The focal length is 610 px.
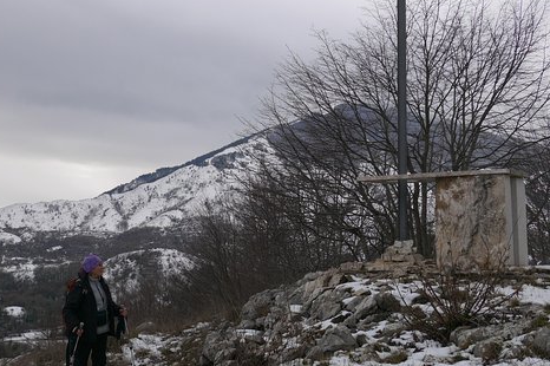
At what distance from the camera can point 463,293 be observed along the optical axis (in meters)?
6.42

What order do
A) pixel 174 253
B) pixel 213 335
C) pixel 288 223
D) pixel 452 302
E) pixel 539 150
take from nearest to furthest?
pixel 452 302 < pixel 213 335 < pixel 539 150 < pixel 288 223 < pixel 174 253

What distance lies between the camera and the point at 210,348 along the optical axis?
29.4 ft

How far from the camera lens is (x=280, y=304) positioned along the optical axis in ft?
33.9

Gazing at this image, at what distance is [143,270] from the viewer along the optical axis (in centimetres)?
5649

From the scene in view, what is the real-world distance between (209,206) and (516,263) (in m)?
24.7

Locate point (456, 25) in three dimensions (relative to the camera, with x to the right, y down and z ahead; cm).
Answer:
(418, -364, 1397)

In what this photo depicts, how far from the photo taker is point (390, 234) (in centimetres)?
1434

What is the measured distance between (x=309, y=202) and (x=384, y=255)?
5143mm

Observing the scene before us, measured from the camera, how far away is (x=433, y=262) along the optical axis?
30.8ft

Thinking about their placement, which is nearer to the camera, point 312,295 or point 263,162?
point 312,295

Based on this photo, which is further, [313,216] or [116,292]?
[116,292]

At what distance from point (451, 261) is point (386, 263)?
1.23 m

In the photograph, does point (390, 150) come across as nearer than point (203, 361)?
No

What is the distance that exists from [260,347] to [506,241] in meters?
3.69

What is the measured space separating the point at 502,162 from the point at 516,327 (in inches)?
325

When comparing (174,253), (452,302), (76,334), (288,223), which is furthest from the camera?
(174,253)

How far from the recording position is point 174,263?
4333 cm

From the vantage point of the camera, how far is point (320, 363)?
5864 mm

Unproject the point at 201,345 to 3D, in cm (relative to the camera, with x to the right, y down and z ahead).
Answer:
(-135, 296, 1137)

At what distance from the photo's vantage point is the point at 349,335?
21.1 feet

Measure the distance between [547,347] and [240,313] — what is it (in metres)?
8.31

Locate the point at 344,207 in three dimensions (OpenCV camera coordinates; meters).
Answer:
(1.65, 0.58, 14.70)
